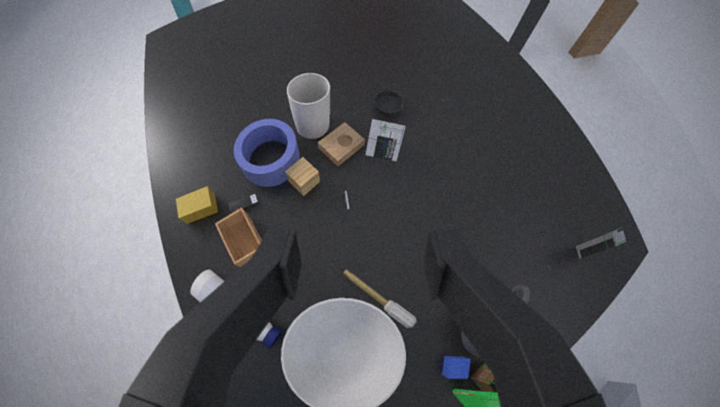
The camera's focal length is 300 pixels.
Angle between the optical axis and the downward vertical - 21°
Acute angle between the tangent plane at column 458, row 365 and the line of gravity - 90°
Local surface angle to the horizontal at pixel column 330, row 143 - 0°
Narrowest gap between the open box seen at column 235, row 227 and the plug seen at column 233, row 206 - 1 centimeter
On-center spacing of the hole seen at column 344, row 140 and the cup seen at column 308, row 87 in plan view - 7 centimeters
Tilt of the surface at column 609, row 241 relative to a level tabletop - 90°
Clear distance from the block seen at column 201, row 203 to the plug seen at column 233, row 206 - 2 centimeters
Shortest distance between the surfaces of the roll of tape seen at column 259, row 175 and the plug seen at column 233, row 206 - 2 centimeters
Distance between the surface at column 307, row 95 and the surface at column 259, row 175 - 17 centimeters
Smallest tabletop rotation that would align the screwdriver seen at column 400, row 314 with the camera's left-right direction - 38°
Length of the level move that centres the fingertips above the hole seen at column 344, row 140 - 25 centimeters
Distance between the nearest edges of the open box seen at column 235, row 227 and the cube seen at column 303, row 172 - 9 centimeters
